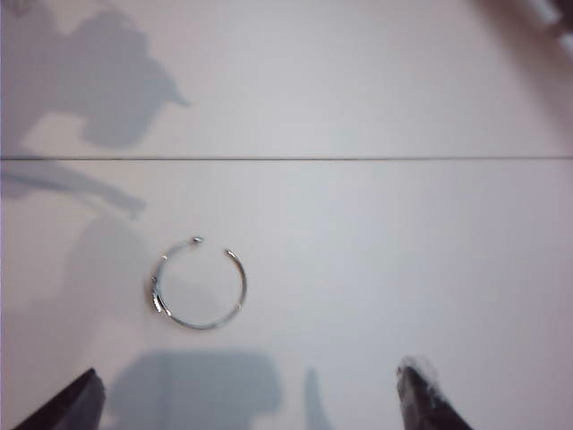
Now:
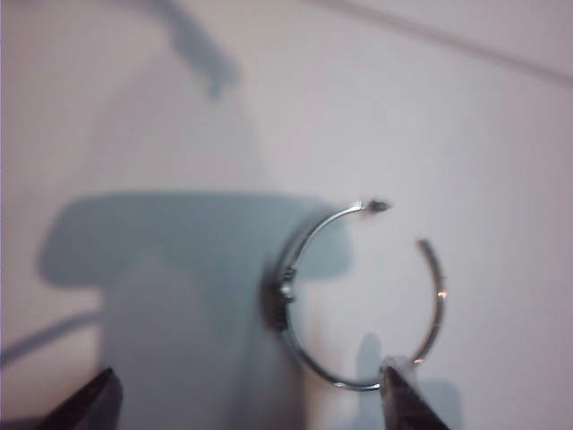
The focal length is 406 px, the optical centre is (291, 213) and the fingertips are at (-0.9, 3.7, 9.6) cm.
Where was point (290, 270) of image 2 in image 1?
[154, 277]
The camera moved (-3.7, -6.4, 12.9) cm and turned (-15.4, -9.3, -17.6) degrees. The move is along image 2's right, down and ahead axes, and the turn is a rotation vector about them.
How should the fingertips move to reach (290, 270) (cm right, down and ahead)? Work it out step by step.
In image 1: (154, 277)
Lens distortion: small
Corrected for the turn = (154, 277) rotated by (15.4, 9.3, 17.6) degrees = (227, 135)
Shift in y = 135 − 270 = -135 px
Pixels from centre = 135 − 213 = -78 px
Depth = (focal length × move down − pixels from centre × move ahead) ÷ shift = (406 × (-6.4) − (-78) × 12.9) ÷ (-135) = (-2598.4 − (-1006.2)) ÷ (-135) = -1592.2 ÷ (-135) = 11.8 cm
Right of the camera = (x − centre x) × depth ÷ focal length = (290 − 291) × 11.8 ÷ 406 = 0.0 cm
Down from the camera = (y − centre y) × depth ÷ focal length = (270 − 213) × 11.8 ÷ 406 = 1.7 cm
From the fingertips = (right, down, depth) − fingertips = (0.0, 1.7, 11.8) − (-0.9, 3.7, 9.6) = (0.9, -2.0, 2.2) cm
Between the fingers? no
